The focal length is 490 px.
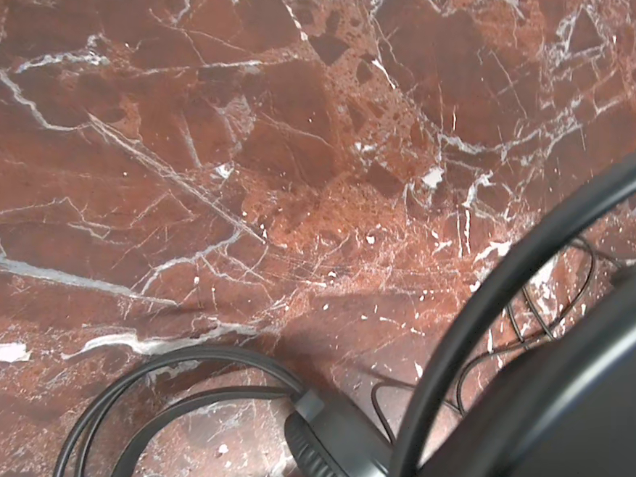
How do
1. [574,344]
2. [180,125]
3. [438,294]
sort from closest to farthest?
1. [574,344]
2. [180,125]
3. [438,294]

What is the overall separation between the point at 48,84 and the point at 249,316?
0.199m

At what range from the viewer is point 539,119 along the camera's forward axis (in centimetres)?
45.3

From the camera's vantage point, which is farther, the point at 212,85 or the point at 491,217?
the point at 491,217

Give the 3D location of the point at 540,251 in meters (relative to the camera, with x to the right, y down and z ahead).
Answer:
(0.037, 0.002, 0.075)

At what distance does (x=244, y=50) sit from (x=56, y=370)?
25.4 cm

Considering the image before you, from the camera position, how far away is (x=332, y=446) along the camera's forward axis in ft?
0.989

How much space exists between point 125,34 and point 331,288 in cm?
22.6

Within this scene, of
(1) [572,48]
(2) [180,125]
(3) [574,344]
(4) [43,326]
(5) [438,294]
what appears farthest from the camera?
(1) [572,48]

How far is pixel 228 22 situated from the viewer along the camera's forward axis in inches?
15.84

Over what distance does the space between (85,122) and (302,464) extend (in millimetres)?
264

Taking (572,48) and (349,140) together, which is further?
(572,48)

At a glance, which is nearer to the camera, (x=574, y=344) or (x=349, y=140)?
(x=574, y=344)

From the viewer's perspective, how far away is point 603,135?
0.467 metres

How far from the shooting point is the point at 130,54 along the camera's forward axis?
387 mm

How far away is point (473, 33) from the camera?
44.5cm

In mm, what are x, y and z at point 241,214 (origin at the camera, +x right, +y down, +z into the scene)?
(-55, -16, 392)

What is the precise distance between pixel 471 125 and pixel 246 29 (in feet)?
0.660

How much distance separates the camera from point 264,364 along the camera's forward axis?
338 mm

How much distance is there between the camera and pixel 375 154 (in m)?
0.417

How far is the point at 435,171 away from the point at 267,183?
14.6 centimetres

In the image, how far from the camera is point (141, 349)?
37.1cm

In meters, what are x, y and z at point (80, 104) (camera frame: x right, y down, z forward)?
(-0.159, -0.084, 0.378)
